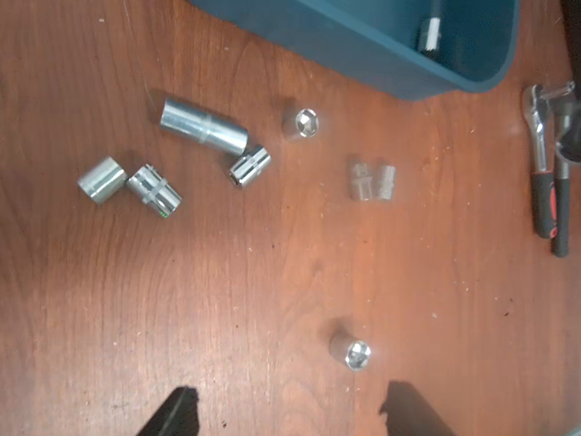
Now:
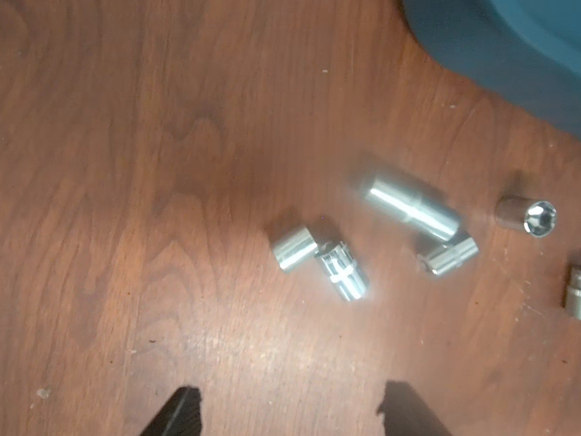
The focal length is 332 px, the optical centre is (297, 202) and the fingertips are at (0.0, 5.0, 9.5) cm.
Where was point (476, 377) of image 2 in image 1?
[304, 270]
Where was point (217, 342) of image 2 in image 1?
[39, 296]
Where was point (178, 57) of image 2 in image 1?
out of view
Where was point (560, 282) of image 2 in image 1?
[345, 179]
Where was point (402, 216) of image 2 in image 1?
[198, 137]
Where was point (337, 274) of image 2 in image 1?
[151, 190]
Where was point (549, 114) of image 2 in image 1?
[293, 42]
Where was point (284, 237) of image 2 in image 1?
[90, 169]
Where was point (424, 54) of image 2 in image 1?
[192, 6]
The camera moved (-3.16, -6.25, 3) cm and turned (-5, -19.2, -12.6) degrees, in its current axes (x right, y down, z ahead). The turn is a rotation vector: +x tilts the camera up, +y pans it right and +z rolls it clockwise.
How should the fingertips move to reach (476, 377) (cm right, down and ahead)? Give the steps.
In image 1: (304, 270)
Lens distortion: small
With the camera's turn undone = (304, 270) rotated by (5, 19.2, 12.6) degrees = (406, 256)
Shift in y = 256 - 377 = -121 px
Pixels from centre = 256 - 202 = 54 px
Depth = (focal length * move down - pixels from centre * move ahead) / shift = (332 * (-6.25) - 54 * 3) / (-121) = (-2075 - 162) / (-121) = -2237 / (-121) = 18.5 cm
Right of the camera ~ 10.0 cm
Down from the camera ~ 9.1 cm
Offset = (right, down, depth) - fingertips = (10.0, 9.1, 18.5) - (0.0, 5.0, 9.5) = (10.0, 4.1, 9.0) cm
Between the fingers? no
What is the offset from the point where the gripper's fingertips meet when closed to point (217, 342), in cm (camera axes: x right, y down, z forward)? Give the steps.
In image 1: (39, 296)
Lens distortion: small
With the camera's turn undone = (39, 296) rotated by (5, 19.2, 12.6) degrees = (178, 215)
Shift in y = 215 - 342 = -127 px
Pixels from centre = 215 - 202 = 13 px
Depth = (focal length * move down - pixels from centre * move ahead) / shift = (332 * (-6.25) - 13 * 3) / (-127) = (-2075 - 39) / (-127) = -2114 / (-127) = 16.6 cm
Right of the camera ~ -4.0 cm
Down from the camera ~ 6.6 cm
Offset = (right, down, depth) - fingertips = (-4.0, 6.6, 16.6) - (0.0, 5.0, 9.5) = (-4.0, 1.6, 7.1) cm
Between the fingers? no
